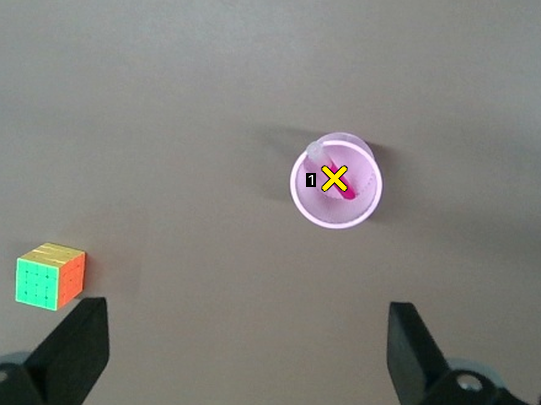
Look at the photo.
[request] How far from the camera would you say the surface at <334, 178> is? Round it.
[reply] About 50 cm from the camera.
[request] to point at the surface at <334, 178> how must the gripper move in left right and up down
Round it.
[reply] 7 cm to the right and 0 cm up, roughly.
